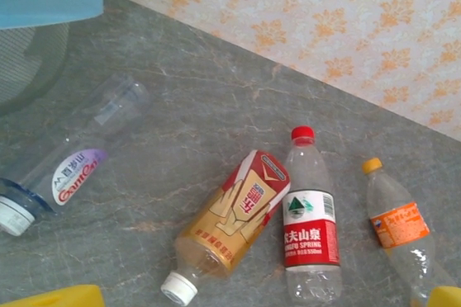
> Looking at this image, is the gold bottle at [231, 225] placed to the right or the left of the red-label bottle at [310, 221]? Answer in JSON.
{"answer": "left"}
> Which side of the image would the red-label bottle at [310, 221] move toward on its way to the purple-label bottle at [70, 163], the left or the right? Answer in JSON.
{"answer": "left"}
> Going sideways, which direction moves the gripper away from the orange-cap bottle at [401, 229]: right or left? Answer in JSON.
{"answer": "left"}
> Assuming the orange-cap bottle at [401, 229] stays put, should the purple-label bottle at [70, 163] be carried down or up in the picture to reach it? Answer in JSON.
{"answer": "down"}
> The gold bottle at [231, 225] remains still. In the picture, must the purple-label bottle at [70, 163] travel down or up to get to it? Answer in JSON.
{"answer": "down"}
> Using the purple-label bottle at [70, 163] as the anchor, which vertical direction in the image is the red-label bottle at [310, 221]? Answer up or down. Answer in JSON.
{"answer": "down"}
